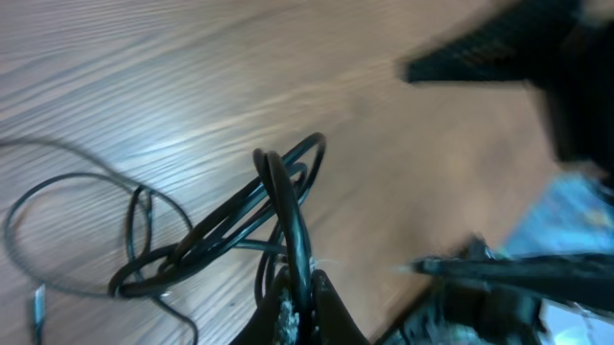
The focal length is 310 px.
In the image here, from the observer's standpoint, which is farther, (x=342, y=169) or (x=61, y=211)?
(x=342, y=169)

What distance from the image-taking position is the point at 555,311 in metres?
0.336

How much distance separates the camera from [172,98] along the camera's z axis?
35.8 centimetres

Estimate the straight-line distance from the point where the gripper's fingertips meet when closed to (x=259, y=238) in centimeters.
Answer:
29.8

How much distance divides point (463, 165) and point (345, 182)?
0.925 ft

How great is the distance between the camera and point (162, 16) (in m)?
0.366

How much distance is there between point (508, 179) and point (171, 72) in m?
0.678

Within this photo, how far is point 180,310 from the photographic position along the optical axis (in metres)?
0.331

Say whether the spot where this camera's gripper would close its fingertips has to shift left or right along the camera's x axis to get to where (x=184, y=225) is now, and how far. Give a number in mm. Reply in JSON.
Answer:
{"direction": "left", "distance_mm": 136}

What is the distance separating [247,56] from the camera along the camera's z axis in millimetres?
412

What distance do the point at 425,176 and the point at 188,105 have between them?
0.396m

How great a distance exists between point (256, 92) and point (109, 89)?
0.543ft

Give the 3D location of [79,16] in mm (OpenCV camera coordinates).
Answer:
(-241, -165, 325)

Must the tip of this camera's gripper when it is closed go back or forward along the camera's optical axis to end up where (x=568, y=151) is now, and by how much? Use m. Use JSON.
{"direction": "forward", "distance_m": 0.052}

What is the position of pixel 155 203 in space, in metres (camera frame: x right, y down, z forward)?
(-0.164, 0.033, 0.334)

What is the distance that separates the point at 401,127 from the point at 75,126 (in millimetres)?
451

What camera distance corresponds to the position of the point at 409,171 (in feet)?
1.716

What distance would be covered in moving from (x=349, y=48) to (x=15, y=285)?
1.629 feet

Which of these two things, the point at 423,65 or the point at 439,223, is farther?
the point at 439,223

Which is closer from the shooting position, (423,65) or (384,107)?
(423,65)

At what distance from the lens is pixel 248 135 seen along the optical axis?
39.7 cm

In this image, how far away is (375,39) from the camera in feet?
1.740

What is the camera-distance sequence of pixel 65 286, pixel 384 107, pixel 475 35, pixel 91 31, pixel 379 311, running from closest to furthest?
1. pixel 475 35
2. pixel 65 286
3. pixel 91 31
4. pixel 379 311
5. pixel 384 107

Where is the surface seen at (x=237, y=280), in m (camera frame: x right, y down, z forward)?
(-0.083, 0.126, 0.364)

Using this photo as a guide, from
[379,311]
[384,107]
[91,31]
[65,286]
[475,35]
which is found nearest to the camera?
[475,35]

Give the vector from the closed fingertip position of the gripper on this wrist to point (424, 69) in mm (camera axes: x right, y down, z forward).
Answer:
(60, -86, 62)

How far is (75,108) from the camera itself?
31.2cm
